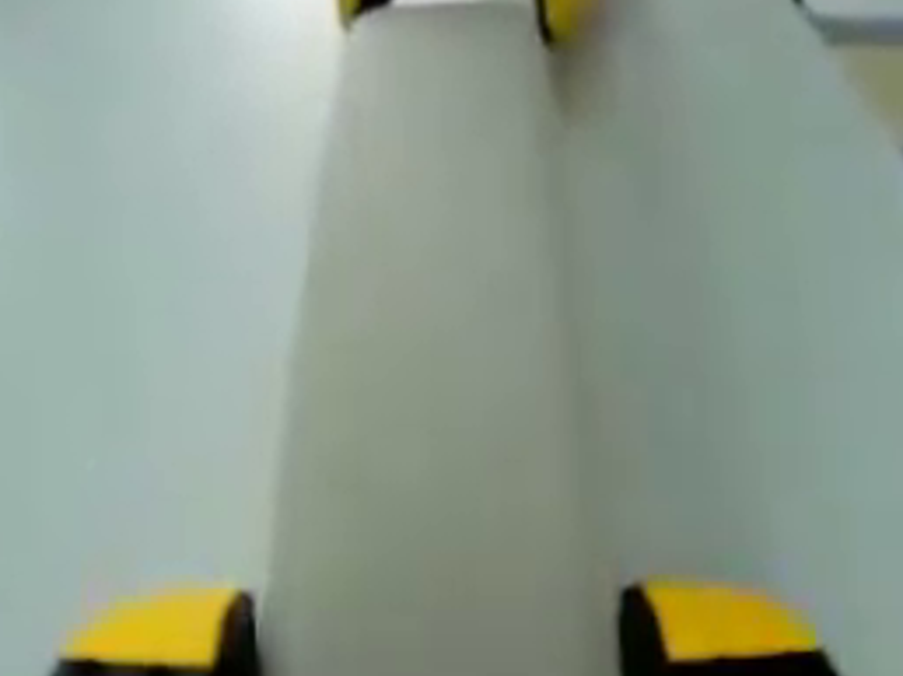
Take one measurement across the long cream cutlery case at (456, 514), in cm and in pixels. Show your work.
Real size ≈ 5.0 cm
Edges: (274, 514), (586, 514)
Apparent size = 586 - 274 = 312 px
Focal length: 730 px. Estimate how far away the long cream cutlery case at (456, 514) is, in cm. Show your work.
Depth = focal length · real size / apparent size = 730 · 5.0 / 312 = 11.7 cm
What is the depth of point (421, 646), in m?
0.095
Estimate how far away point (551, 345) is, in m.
0.130
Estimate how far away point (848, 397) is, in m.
0.155
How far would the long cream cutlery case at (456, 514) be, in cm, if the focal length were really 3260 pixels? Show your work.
Depth = focal length · real size / apparent size = 3260 · 5.0 / 312 = 52.2 cm
